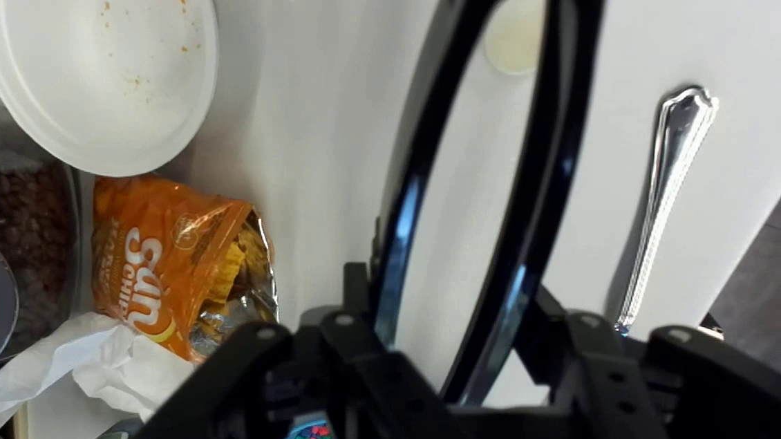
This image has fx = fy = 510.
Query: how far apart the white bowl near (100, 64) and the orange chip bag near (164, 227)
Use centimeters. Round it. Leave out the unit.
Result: 14
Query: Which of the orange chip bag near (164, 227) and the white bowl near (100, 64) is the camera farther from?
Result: white bowl
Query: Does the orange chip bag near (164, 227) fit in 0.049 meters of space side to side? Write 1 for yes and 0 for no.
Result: 0
